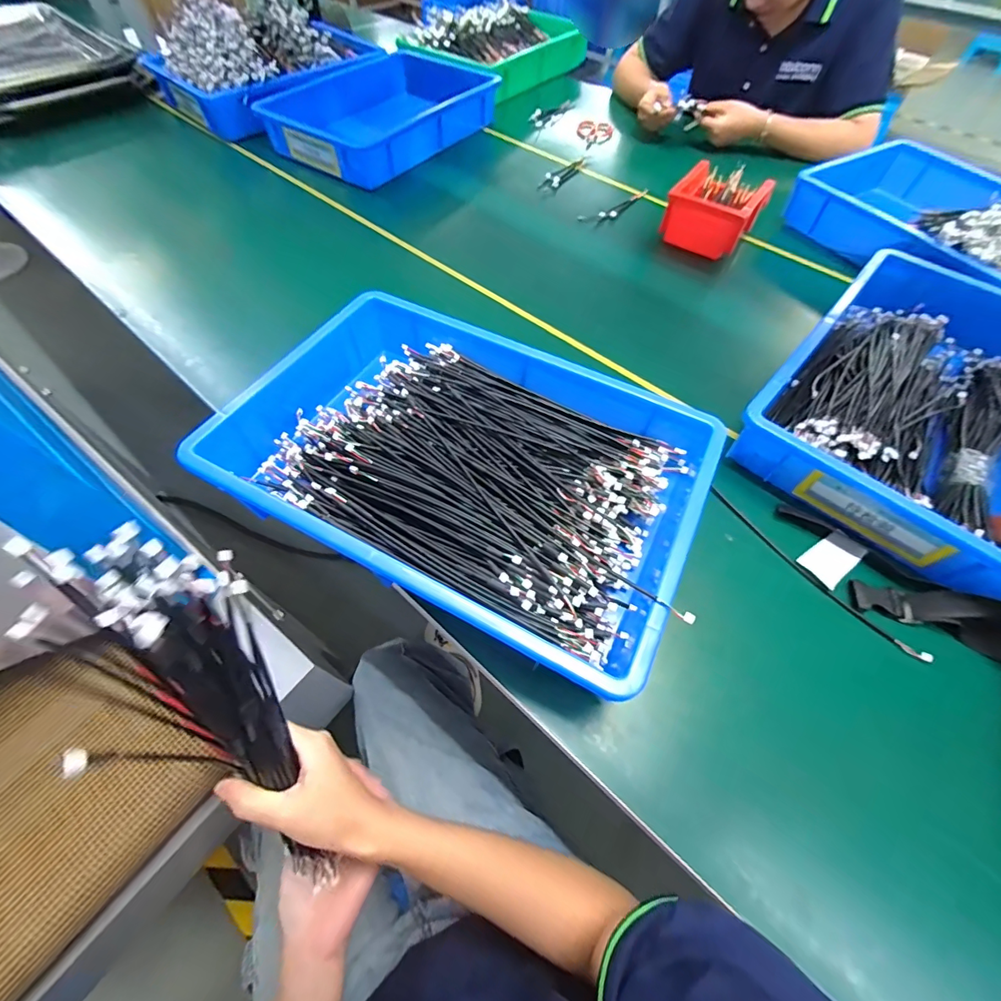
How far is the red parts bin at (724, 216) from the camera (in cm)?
74.7
